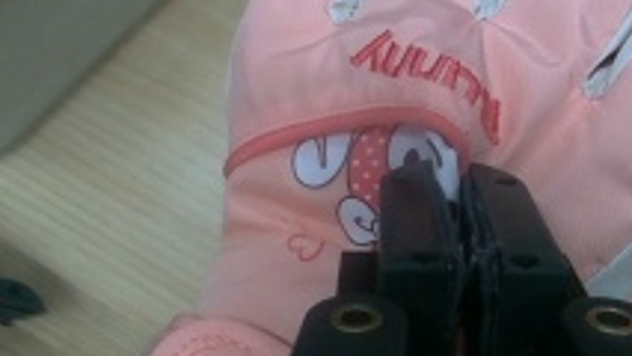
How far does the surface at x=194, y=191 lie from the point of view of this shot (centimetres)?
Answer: 26.4 centimetres
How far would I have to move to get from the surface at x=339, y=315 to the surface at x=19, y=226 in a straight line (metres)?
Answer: 0.220 metres
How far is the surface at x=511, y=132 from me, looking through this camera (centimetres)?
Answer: 12.6 centimetres
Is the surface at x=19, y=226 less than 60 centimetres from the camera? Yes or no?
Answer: yes
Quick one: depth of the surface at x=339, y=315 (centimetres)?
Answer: 7.3 centimetres
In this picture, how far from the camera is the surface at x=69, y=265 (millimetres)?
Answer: 250 millimetres
